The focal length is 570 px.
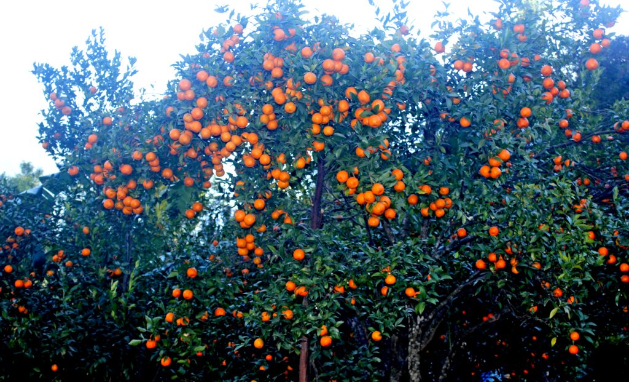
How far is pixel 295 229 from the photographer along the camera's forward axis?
4414 millimetres

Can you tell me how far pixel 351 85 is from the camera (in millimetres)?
4367

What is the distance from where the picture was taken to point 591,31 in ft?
19.7

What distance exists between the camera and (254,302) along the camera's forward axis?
4328 mm

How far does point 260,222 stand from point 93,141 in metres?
1.77

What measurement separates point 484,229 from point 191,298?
2.74 metres

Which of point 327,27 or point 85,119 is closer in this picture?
point 327,27

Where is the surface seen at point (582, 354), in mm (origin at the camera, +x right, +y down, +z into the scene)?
(3550, 2163, 7496)

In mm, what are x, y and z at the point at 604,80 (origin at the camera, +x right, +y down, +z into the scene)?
(5430, -2069, 10594)

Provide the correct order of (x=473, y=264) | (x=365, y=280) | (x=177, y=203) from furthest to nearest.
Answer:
(x=473, y=264)
(x=177, y=203)
(x=365, y=280)

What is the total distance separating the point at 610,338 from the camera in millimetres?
8422

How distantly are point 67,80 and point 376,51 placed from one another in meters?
3.18

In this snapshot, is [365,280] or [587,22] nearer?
[365,280]

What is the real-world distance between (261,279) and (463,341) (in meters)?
2.80

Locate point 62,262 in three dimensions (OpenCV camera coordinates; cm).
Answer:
(-239, 68, 536)

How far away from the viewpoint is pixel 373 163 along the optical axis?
415 centimetres

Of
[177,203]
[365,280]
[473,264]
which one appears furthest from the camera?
[473,264]

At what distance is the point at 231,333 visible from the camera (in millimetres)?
5465

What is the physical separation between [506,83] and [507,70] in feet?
0.38

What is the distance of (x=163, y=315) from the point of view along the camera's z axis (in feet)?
17.0

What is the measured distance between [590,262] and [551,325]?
724mm

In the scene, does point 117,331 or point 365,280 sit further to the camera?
point 117,331

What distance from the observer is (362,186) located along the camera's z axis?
13.7 ft
